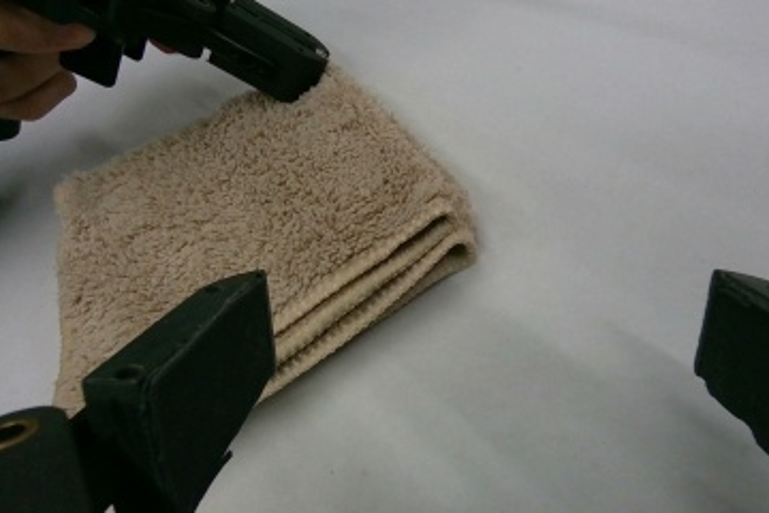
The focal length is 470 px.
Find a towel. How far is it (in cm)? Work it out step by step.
Pixel: (257, 214)
Endpoints: (63, 336), (437, 161)
Apparent size = √((437 - 63)² + (336 - 161)²) = 413 px
Actual size ≈ 12.9 cm
Depth = focal length × actual size / apparent size = 470 × 12.9 / 413 = 14.7 cm
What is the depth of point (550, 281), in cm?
13.6
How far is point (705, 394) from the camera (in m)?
0.111
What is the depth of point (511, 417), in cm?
11.8
